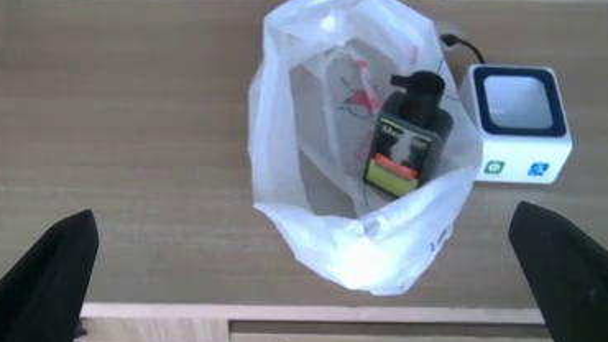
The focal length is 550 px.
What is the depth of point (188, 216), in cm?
52.5
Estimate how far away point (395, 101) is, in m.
0.478
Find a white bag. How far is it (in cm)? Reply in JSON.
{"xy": [344, 38], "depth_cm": 59.3}
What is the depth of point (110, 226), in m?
0.518
